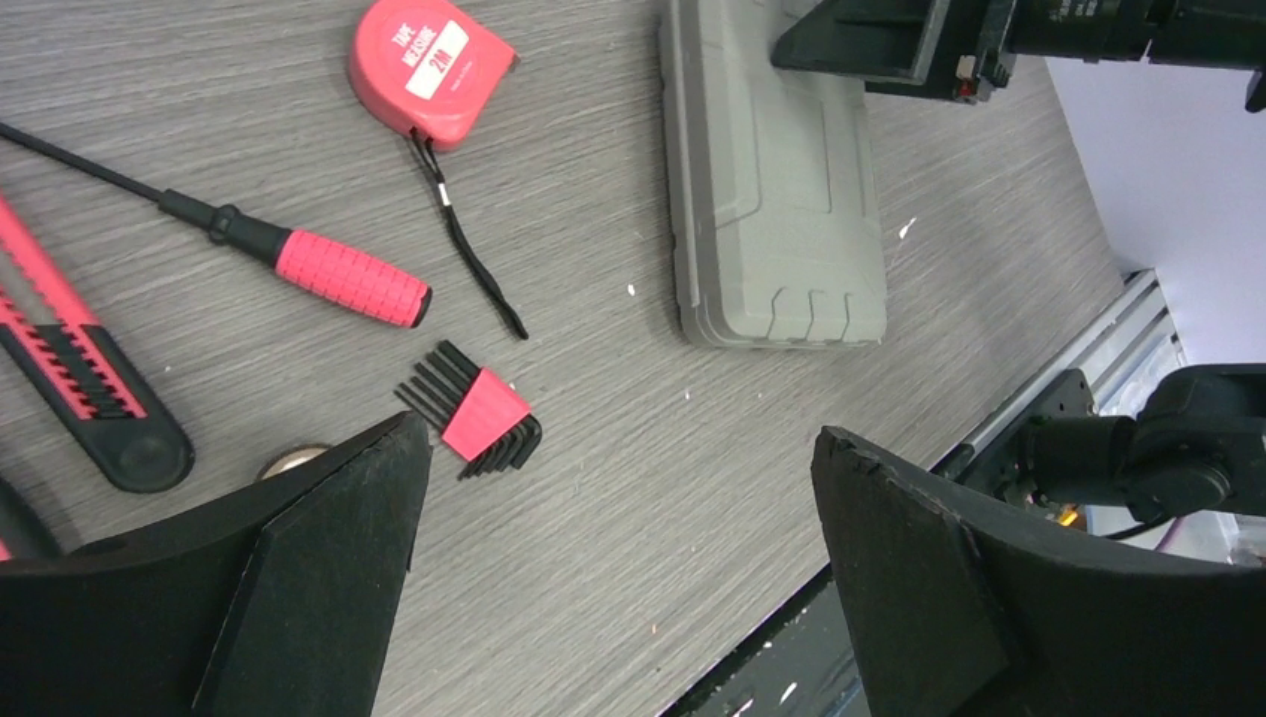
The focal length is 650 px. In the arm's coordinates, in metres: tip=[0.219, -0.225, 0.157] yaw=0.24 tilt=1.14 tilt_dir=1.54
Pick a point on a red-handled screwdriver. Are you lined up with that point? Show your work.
Red-handled screwdriver: at (350, 277)
Where the gripper would land if lowered straight down: (453, 461)
Gap right in the image ≈ -0.048 m
Gap up in the image ≈ 0.067 m
Image right, in the arm's axes = (cos(yaw), sin(yaw)) = (cos(0.24), sin(0.24)) = (0.971, 0.238)
Image up, in the arm's axes = (-sin(yaw), cos(yaw)) = (-0.238, 0.971)
Move = gap right × image right + gap up × image up = -0.048 × (0.971, 0.238) + 0.067 × (-0.238, 0.971) = (-0.063, 0.054) m
New position = tip + move = (0.219, -0.225) + (-0.063, 0.054) = (0.156, -0.171) m
Length of the move = √((-0.063)² + 0.054²) = 0.083 m
Lined up (within 0.02 m)? 0.083 ≥ 0.02, so no
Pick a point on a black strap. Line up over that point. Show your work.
Black strap: at (424, 148)
Where the gripper would land if lowered straight down: (453, 461)
Gap right in the image ≈ -0.022 m
Gap up in the image ≈ 0.133 m
Image right, in the arm's axes = (cos(yaw), sin(yaw)) = (cos(0.24), sin(0.24)) = (0.971, 0.238)
Image up, in the arm's axes = (-sin(yaw), cos(yaw)) = (-0.238, 0.971)
Move = gap right × image right + gap up × image up = -0.022 × (0.971, 0.238) + 0.133 × (-0.238, 0.971) = (-0.053, 0.124) m
New position = tip + move = (0.219, -0.225) + (-0.053, 0.124) = (0.166, -0.101) m
Length of the move = √((-0.053)² + 0.124²) = 0.135 m
Lined up to begin with (within 0.02 m)? 0.135 ≥ 0.02, so no
